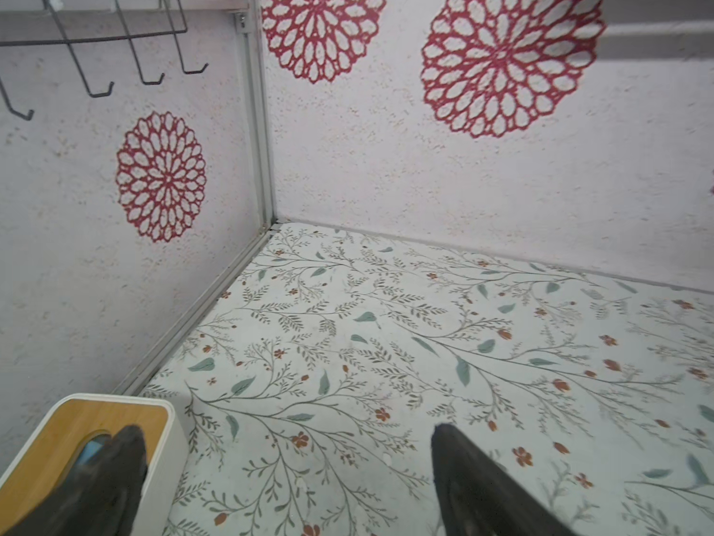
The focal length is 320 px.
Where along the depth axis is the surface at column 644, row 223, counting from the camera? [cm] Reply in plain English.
In camera coordinates, the surface at column 644, row 223 has a depth of 56.8 cm.

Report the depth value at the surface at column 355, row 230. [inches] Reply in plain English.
The distance between the lens and the surface at column 355, row 230 is 26.9 in.

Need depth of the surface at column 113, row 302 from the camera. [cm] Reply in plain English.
The camera is separated from the surface at column 113, row 302 by 36.0 cm.

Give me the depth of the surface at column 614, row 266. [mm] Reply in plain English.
In camera coordinates, the surface at column 614, row 266 has a depth of 603 mm.

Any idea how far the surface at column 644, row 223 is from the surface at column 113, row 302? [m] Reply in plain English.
The real-world distance between the surface at column 644, row 223 and the surface at column 113, row 302 is approximately 0.758 m.

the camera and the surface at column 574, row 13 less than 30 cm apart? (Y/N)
N

